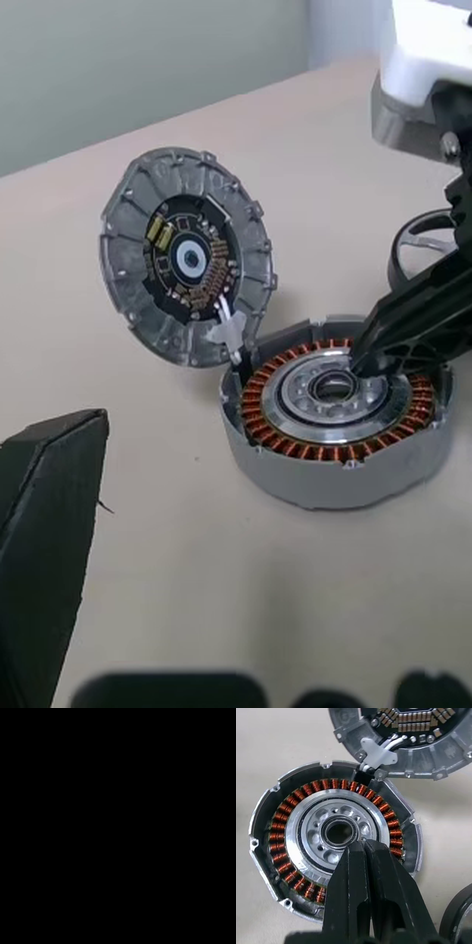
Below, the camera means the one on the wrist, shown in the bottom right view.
less depth (the silver spoked rotor located at <315, 837> vs the point at <377, 893>): the point at <377, 893>
the point at <283, 921> depth from viewpoint: 10.7 cm
range to the point at <349, 808>: 11.7 cm
the point at <338, 764> range from camera: 12.2 cm
